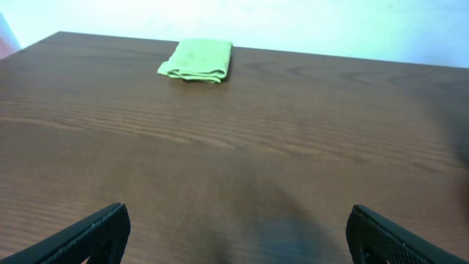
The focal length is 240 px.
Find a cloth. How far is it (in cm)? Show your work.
Location: (198, 62)
Opposite edges: (172, 56), (228, 63)
Span in the image = sqrt((228 - 172)^2 + (63 - 56)^2) = 56 px
Actual span ≈ 11.3 cm
Depth = focal length * actual span / span in the image = 240 * 11.3 / 56 = 48.4 cm
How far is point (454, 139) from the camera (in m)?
0.36
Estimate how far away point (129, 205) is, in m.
0.26
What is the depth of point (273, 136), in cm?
34.9
